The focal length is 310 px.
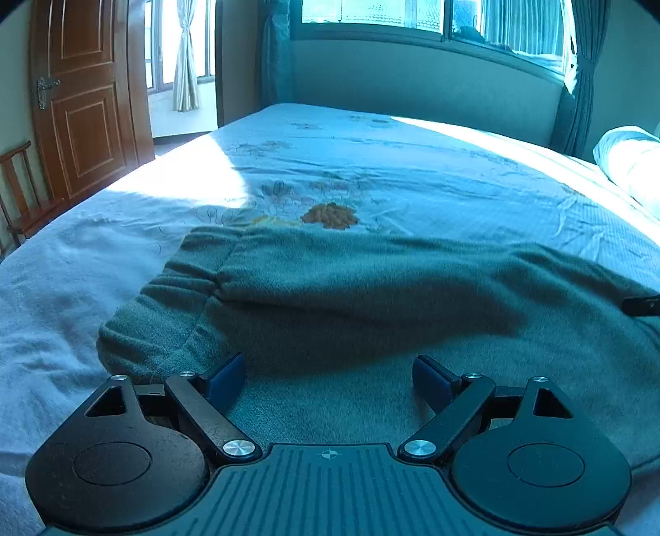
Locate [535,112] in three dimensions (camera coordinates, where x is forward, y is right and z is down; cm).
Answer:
(123.8, 114.3, -96.7)

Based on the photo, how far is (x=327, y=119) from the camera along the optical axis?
2.763 feet

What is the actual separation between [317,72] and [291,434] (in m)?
1.655

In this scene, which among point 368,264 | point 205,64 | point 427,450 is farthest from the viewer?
point 205,64

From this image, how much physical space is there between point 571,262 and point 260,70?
5.016 ft

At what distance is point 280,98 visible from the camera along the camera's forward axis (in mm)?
1303

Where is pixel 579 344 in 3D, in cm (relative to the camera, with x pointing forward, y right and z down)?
(16.5, 17.9, 4.2)

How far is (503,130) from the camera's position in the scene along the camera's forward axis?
4.379ft

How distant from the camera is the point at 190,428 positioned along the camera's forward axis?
0.232ft

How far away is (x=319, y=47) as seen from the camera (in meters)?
1.229

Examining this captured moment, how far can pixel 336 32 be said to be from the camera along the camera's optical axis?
1186mm

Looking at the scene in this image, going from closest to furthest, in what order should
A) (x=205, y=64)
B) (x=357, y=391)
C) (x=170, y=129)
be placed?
(x=357, y=391) → (x=205, y=64) → (x=170, y=129)

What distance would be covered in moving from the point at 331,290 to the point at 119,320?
11.4cm

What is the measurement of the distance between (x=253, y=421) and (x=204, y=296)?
0.072 m

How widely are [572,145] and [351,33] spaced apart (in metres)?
1.337

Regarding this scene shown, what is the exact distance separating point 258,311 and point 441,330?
0.102m

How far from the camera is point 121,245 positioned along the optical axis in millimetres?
261

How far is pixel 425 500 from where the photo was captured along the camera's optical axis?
0.149 ft

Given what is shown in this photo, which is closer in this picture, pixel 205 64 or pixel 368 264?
pixel 368 264

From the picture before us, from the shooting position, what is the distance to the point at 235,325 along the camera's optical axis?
0.149 m

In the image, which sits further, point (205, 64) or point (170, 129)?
point (170, 129)

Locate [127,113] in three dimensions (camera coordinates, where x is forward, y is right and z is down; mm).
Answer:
(1489, -1359, -1152)

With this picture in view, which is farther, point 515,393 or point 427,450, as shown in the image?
point 515,393
